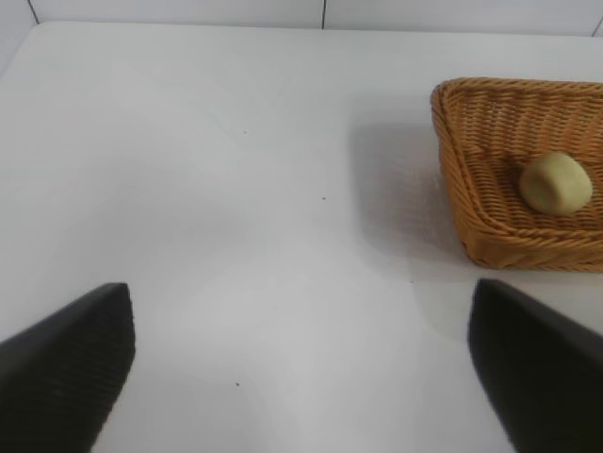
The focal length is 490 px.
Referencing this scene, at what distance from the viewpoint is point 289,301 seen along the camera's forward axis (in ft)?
1.340

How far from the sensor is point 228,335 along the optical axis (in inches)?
15.18

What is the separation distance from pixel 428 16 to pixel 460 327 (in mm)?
462

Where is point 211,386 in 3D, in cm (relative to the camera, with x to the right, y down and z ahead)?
(-7.1, 12.7, 35.9)

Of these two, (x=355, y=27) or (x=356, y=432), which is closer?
(x=356, y=432)

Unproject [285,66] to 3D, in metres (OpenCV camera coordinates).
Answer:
(-0.029, -0.186, 0.618)

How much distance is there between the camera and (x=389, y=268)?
436 mm

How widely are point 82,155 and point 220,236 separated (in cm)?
17.7

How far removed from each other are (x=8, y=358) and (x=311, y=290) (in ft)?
1.119

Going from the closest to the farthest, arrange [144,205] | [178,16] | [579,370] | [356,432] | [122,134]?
1. [579,370]
2. [356,432]
3. [144,205]
4. [122,134]
5. [178,16]

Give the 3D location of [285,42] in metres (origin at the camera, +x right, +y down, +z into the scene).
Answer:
(-0.029, -0.228, 0.652)

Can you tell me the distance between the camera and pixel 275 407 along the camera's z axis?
1.158ft

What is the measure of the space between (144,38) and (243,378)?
18.56 inches

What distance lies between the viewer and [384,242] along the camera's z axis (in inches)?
17.90

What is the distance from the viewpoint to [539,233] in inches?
14.27

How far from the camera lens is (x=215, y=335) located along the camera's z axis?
1.262 feet

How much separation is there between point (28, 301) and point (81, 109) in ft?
0.783

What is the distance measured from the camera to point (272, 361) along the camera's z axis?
1.227 feet

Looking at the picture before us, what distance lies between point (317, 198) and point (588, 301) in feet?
0.845

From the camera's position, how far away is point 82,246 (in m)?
0.428

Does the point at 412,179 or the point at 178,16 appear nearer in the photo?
the point at 412,179

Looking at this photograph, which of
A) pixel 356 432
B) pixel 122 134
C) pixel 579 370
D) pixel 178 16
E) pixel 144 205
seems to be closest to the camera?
pixel 579 370
